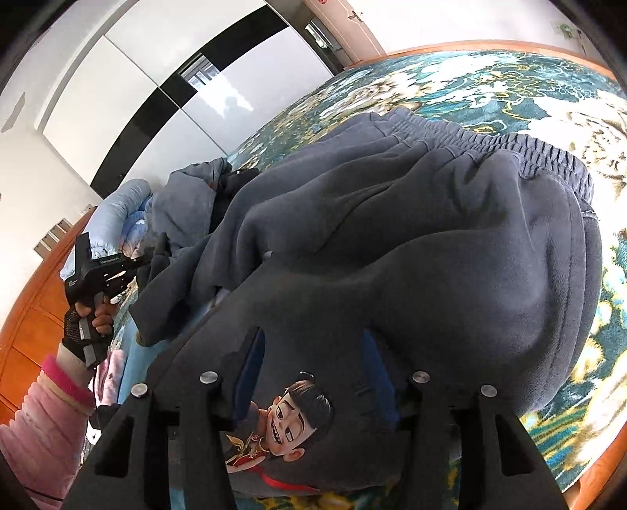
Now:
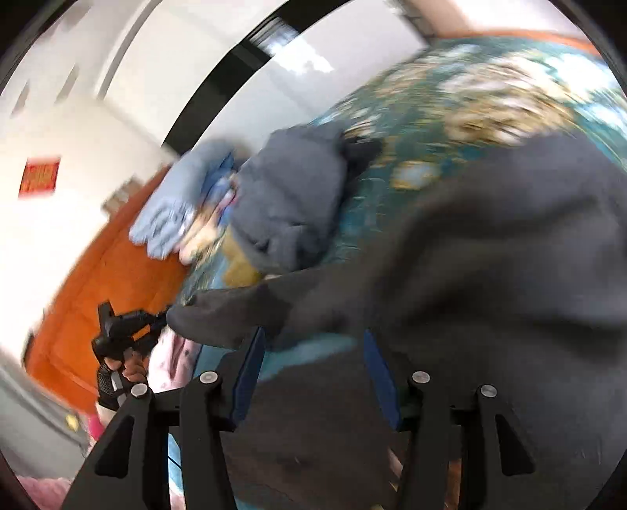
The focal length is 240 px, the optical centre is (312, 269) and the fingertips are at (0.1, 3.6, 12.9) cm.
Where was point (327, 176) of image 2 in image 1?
[201, 206]
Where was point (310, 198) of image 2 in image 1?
[188, 225]
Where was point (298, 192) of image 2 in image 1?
[182, 222]
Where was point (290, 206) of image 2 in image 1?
[174, 233]
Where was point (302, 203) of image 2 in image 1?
[182, 230]
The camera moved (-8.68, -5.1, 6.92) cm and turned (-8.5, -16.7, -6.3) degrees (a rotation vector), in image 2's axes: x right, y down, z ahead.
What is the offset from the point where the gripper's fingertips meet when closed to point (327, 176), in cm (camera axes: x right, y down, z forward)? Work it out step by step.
Match in image 1: (201, 206)
Lens distortion: too large to triangulate
Depth by eye ~ 33.2 cm
Right of the camera ~ 2.2 cm
Down from the camera ~ -13.5 cm
Offset = (right, down, depth) - fingertips = (2.2, -13.5, 33.2) - (0.1, 3.6, 12.9) = (2.1, -17.1, 20.3) cm
Between the fingers? no
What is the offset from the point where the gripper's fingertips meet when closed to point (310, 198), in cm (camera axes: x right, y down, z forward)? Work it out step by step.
Match in image 1: (188, 225)
Lens distortion: too large to triangulate
Depth by eye ~ 33.0 cm
Right of the camera ~ -0.3 cm
Down from the camera ~ -10.0 cm
Offset = (right, down, depth) - fingertips = (-0.3, -10.0, 33.0) - (0.1, 3.6, 12.9) = (-0.4, -13.6, 20.1) cm
Between the fingers? no
